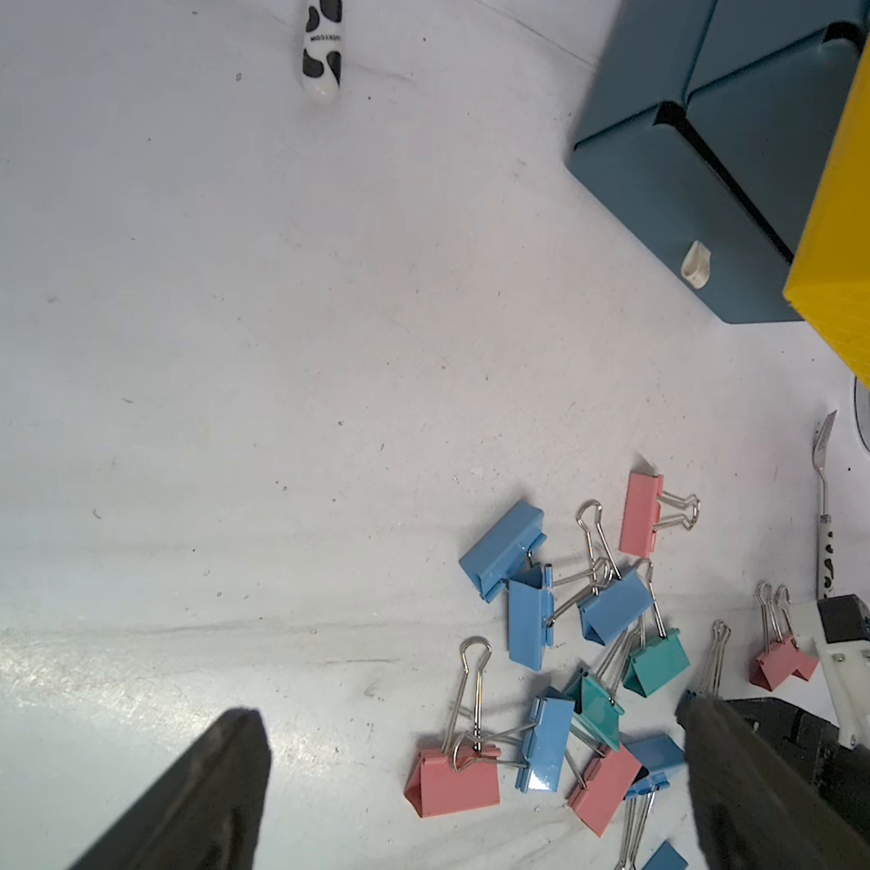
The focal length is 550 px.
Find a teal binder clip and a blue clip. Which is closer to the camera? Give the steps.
Teal binder clip: pixel (659, 659), depth ~ 38.4 cm
Blue clip: pixel (511, 540), depth ~ 30.3 cm
Comparison: 30.3 < 38.4
Answer: blue clip
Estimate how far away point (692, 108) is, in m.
0.251
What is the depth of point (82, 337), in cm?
20.2
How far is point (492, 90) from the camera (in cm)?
29.0
